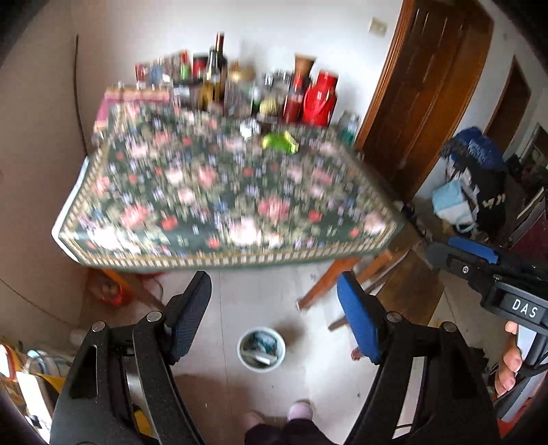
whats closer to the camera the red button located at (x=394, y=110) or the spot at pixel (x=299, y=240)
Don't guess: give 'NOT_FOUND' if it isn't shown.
NOT_FOUND
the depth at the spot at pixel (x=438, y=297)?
Roughly 616 mm.
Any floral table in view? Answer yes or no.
yes
